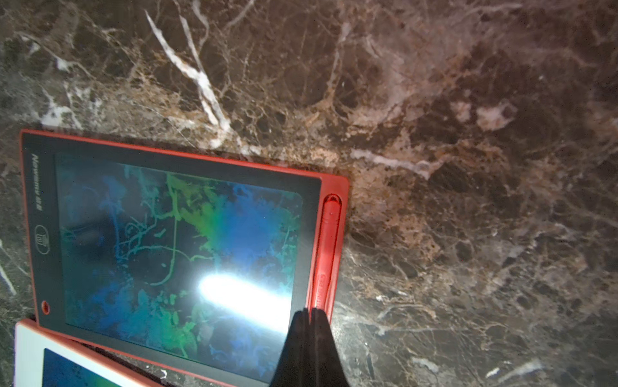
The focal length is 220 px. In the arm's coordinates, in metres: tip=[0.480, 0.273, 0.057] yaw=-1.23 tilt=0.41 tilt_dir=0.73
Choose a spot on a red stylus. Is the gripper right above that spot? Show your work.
Red stylus: at (331, 208)
Spot straight below the gripper: (316, 284)
Error right in the image ≈ 0.008 m
Error up in the image ≈ 0.043 m
Image right, in the arm's axes = (cos(yaw), sin(yaw)) = (cos(-1.23), sin(-1.23)) = (0.334, -0.942)
Image up, in the arm's axes = (-sin(yaw), cos(yaw)) = (0.942, 0.334)
Move = error right * image right + error up * image up = 0.008 * (0.334, -0.942) + 0.043 * (0.942, 0.334) = (0.043, 0.007) m
New position = tip + move = (0.480, 0.273) + (0.043, 0.007) = (0.523, 0.280) m
Distance to move = sqrt(0.043^2 + 0.007^2) = 0.044 m
Lined up (within 0.02 m)? 0.044 >= 0.02, so no
